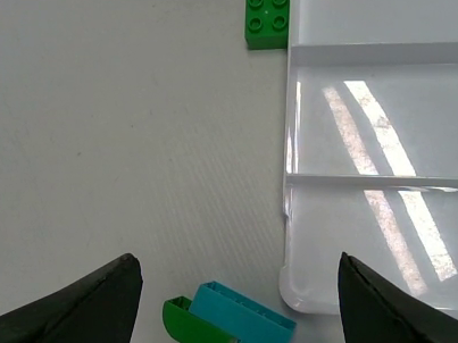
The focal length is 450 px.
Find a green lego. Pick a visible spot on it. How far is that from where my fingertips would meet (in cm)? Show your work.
Where the fingertips would meet: at (238, 266), depth ≈ 14.9 cm
Green lego: at (268, 8), depth ≈ 29.4 cm
Ahead = object depth − fingertip depth = 29.4 − 14.9 = 14.5 cm
Right of the fingertips ≈ 1.4 cm
Down from the fingertips ≈ -15.5 cm
Distance = √(ahead² + right² + down²) = √(14.5² + 1.4² + (-15.5)²) = 21.3 cm
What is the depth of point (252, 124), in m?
0.308
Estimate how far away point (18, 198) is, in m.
0.337
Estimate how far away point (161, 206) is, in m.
0.315
